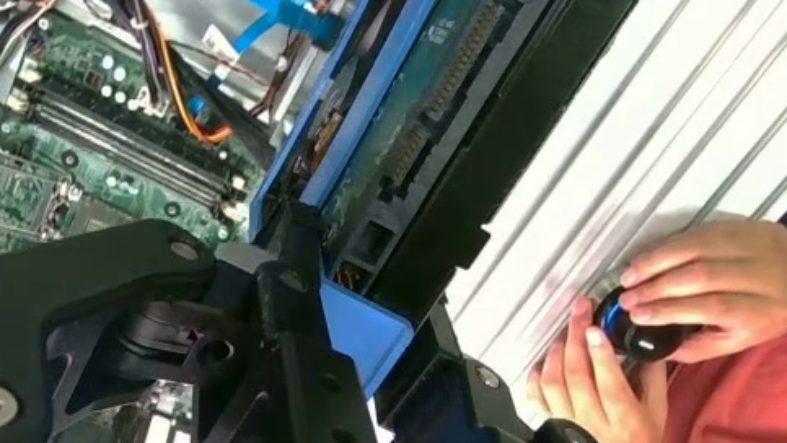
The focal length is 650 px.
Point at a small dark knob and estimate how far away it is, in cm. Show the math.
Location: (649, 344)
Edge pixels: (596, 307), (675, 350)
Size in pixels = √((675 - 596)² + (350 - 307)²) = 90 px
True size ≈ 6.4 cm
Distance from the camera = focal length × true size / size in pixels = 650 × 6.4 / 90 = 46.2 cm
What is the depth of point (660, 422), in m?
0.525
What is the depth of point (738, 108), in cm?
45.5
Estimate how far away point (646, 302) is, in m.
0.469
